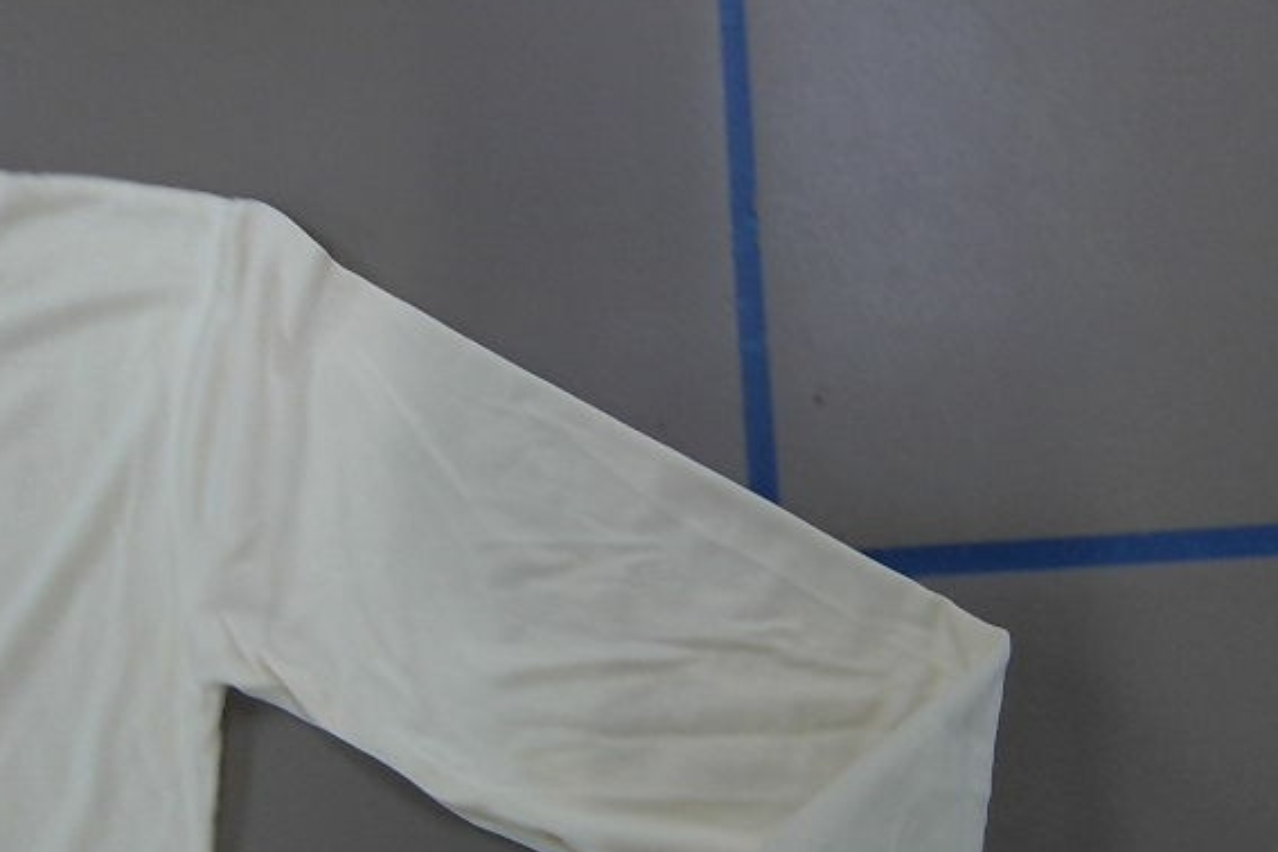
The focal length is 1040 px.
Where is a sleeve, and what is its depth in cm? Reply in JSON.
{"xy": [623, 661], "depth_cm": 34.6}
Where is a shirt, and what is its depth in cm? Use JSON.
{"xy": [208, 465], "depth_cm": 38.7}
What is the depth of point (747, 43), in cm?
39.8
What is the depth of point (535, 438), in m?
0.371
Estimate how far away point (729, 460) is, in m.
0.358
